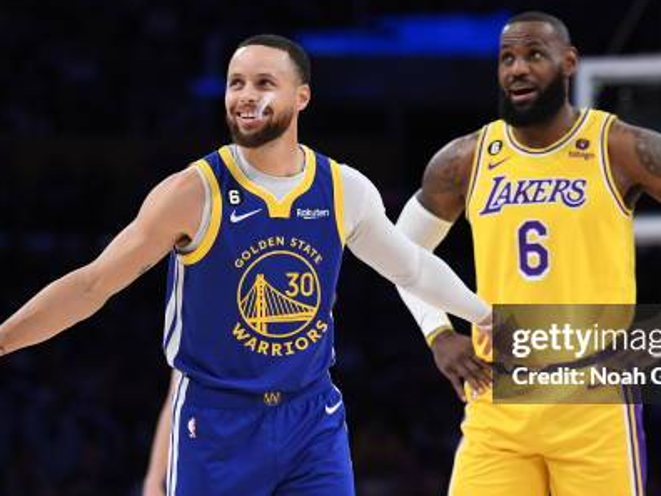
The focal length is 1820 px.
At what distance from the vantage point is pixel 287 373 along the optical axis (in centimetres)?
540

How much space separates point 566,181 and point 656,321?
56 cm

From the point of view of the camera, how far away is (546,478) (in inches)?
242

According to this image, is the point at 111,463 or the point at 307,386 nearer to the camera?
the point at 307,386

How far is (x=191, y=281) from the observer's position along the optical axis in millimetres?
5372

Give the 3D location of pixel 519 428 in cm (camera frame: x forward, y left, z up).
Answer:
(603, -63, -60)

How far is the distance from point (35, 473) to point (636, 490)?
11283 mm

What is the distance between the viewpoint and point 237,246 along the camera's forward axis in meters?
5.35

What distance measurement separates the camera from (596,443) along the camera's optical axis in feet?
19.7

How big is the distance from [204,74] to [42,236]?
3075 mm

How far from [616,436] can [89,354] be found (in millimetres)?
13122

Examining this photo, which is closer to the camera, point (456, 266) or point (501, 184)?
point (501, 184)

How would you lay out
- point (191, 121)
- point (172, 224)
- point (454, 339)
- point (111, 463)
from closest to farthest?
1. point (172, 224)
2. point (454, 339)
3. point (111, 463)
4. point (191, 121)

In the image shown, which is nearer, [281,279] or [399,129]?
[281,279]

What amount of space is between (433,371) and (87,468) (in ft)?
14.3

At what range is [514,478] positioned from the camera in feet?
19.9

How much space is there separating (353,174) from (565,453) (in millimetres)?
1221

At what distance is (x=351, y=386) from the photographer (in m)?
19.4

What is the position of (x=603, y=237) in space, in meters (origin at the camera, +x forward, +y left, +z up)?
(6.10, -0.92, 0.03)

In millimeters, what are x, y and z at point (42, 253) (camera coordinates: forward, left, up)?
(18596, 2927, -51)

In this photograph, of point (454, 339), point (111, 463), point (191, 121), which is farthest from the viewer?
point (191, 121)

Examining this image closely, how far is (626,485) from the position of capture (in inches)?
236

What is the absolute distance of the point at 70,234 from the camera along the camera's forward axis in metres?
19.0
